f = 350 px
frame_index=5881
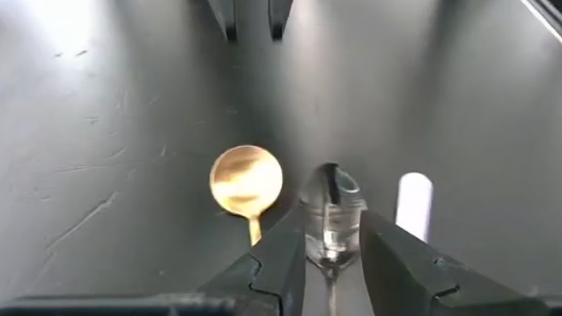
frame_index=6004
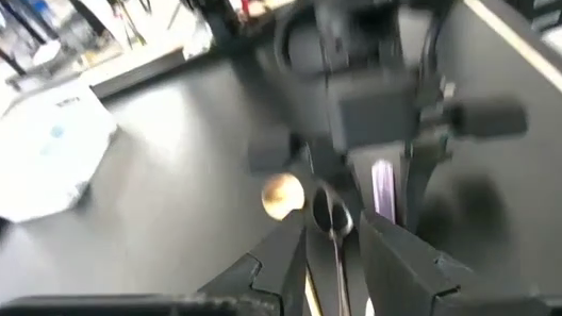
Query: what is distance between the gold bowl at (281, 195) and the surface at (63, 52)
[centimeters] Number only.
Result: 455.9
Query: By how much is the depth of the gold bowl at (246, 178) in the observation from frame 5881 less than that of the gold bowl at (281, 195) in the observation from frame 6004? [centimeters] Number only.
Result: 12.6
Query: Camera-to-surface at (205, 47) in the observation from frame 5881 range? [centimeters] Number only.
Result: 29.6
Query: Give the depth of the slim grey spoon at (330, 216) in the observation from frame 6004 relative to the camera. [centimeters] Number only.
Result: 28.1
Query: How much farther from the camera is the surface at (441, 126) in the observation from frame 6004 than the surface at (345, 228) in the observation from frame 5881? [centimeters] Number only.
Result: 5.7
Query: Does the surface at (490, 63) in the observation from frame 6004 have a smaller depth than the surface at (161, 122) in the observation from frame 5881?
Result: nope
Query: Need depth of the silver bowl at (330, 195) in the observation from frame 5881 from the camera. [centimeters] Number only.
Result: 16.1
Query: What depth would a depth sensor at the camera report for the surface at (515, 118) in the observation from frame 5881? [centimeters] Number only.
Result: 22.7
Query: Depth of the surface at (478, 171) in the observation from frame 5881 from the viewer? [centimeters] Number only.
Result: 20.1
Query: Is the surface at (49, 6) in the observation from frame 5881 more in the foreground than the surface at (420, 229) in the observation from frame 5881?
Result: nope
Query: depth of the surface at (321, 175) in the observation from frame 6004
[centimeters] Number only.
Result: 22.7
